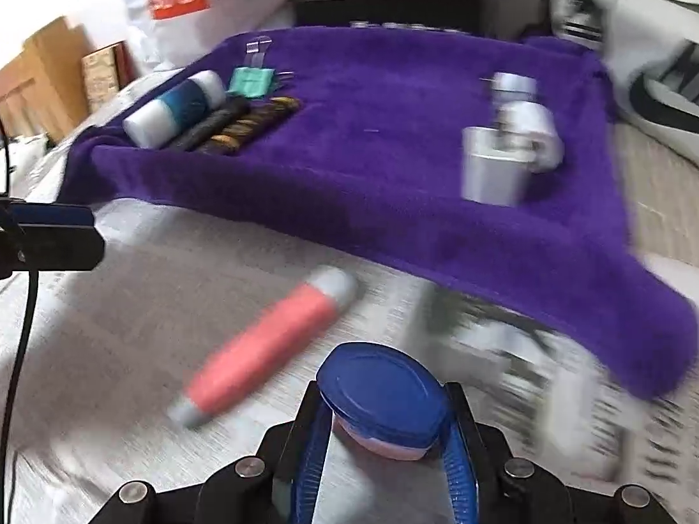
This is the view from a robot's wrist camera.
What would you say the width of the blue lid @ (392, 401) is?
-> 25 mm
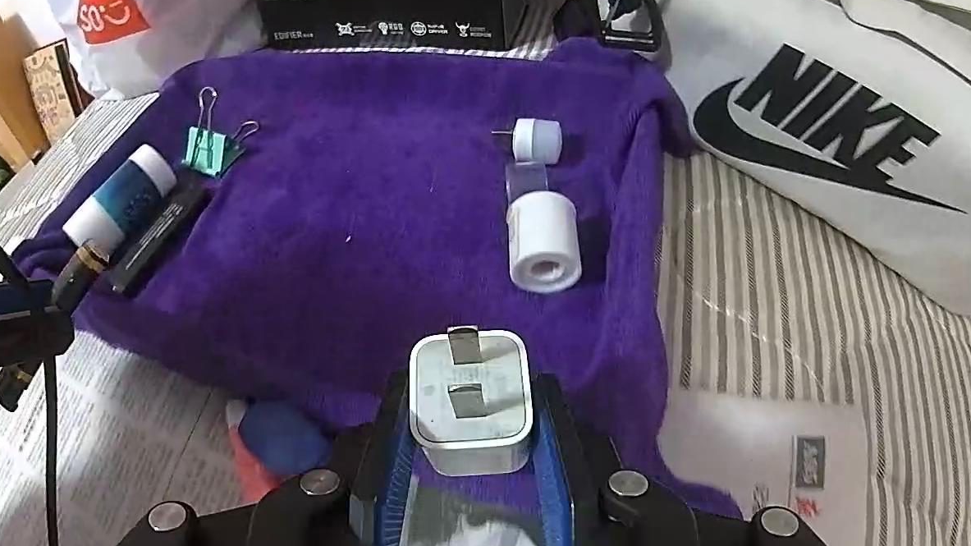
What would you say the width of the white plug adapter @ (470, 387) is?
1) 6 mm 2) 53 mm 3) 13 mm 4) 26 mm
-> 4) 26 mm
